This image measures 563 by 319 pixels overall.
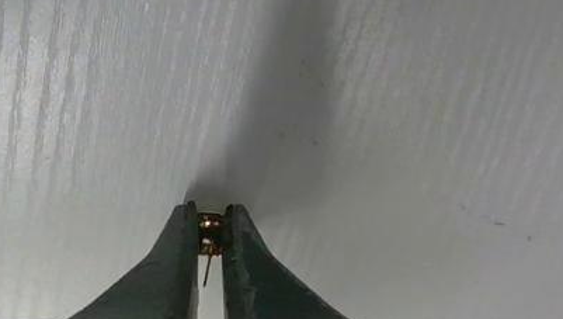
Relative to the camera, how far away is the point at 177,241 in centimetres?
11.5

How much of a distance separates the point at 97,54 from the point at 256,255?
0.197 feet

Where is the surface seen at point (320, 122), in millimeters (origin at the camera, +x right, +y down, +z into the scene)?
(9, -9, 143)

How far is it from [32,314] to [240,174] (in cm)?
7.1

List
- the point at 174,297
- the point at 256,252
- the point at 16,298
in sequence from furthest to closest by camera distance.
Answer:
the point at 16,298
the point at 256,252
the point at 174,297

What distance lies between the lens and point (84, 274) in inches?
6.12

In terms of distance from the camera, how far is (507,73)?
0.462ft

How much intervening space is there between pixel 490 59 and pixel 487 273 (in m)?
0.056

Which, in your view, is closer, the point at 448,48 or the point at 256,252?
the point at 256,252

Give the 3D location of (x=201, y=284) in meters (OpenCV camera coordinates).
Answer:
(-0.021, 0.032, 0.157)

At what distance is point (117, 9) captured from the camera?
0.129 m

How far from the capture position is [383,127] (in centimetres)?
14.4

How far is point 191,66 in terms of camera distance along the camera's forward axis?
135 mm

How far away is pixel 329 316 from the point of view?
0.277 feet

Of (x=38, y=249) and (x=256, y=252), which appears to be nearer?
(x=256, y=252)

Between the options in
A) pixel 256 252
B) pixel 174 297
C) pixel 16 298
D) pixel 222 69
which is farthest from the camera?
pixel 16 298

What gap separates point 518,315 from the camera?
0.551ft

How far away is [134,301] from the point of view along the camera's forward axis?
0.085 m

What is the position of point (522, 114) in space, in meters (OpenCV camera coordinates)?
(0.055, -0.010, 0.145)

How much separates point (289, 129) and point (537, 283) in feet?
0.253

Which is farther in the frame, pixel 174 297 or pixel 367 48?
pixel 367 48

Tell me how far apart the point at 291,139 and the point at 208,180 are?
0.022 m

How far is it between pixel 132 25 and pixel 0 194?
5.5 cm
